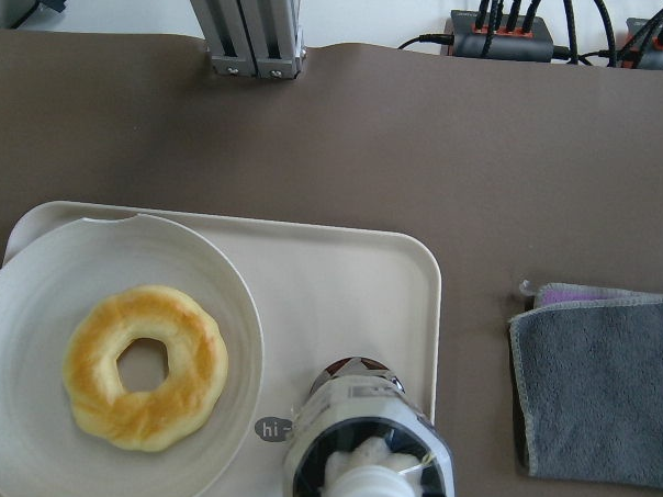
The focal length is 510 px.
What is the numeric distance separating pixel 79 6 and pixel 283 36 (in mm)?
306

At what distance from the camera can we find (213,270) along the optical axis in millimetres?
352

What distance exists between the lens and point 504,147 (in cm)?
38.5

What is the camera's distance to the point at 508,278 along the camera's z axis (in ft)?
1.198

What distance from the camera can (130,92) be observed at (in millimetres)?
397

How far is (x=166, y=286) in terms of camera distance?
14.20 inches

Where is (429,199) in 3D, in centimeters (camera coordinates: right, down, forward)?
(7.3, -3.7, 37.7)

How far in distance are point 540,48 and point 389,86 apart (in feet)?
0.595

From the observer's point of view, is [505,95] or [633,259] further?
[505,95]

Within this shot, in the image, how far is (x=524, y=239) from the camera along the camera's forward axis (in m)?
0.371

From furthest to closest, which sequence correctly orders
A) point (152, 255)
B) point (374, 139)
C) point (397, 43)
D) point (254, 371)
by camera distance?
point (397, 43)
point (374, 139)
point (152, 255)
point (254, 371)

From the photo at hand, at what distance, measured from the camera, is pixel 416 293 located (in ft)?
1.187

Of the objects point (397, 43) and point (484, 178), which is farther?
point (397, 43)

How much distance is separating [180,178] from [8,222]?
13.2 centimetres

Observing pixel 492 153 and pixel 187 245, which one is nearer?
pixel 187 245

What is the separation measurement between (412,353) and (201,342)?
0.143 metres

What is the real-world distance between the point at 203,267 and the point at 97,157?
0.126 metres

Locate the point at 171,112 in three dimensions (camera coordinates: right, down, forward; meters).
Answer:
(-0.124, -0.106, 0.393)

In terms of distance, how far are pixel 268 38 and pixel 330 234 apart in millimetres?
144

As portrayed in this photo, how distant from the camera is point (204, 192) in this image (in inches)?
14.92

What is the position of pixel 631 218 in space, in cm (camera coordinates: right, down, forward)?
(22.0, -2.2, 37.3)

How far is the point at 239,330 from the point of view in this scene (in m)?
0.344

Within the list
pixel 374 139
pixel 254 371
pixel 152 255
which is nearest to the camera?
pixel 254 371
